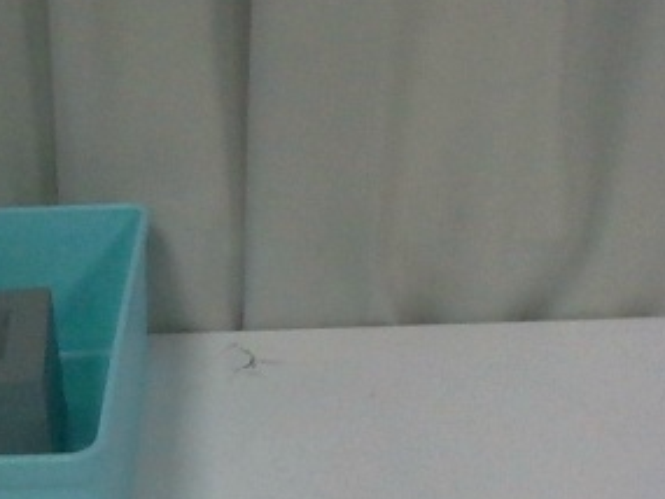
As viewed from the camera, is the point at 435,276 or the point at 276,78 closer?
the point at 276,78

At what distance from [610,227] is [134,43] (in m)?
0.314

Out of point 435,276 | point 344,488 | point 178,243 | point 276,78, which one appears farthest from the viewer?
point 435,276

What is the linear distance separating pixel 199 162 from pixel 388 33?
131 mm

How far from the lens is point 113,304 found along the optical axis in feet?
1.867

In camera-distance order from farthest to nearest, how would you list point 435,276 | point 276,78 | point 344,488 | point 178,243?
1. point 435,276
2. point 178,243
3. point 276,78
4. point 344,488

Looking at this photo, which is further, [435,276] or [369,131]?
[435,276]

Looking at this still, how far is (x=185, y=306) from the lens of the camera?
603mm

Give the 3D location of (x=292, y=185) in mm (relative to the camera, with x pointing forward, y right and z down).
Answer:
(562, -25, -38)

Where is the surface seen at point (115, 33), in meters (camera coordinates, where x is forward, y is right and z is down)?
(0.502, -0.118, -0.117)

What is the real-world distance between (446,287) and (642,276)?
0.126m

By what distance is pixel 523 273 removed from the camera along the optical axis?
2.043ft

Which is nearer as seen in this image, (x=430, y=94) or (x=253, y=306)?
(x=430, y=94)

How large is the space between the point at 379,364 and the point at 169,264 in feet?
0.480

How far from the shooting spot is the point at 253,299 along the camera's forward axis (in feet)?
1.987

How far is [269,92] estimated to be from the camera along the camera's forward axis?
1.733 ft

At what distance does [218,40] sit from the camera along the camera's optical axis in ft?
1.706

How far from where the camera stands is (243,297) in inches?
23.98

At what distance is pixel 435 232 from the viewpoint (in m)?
0.602

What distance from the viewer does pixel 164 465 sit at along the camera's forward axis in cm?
49.3

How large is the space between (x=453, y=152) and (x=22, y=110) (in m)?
0.255

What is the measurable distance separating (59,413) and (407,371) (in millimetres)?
216

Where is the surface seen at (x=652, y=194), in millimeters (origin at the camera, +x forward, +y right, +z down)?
(594, 194, -33)
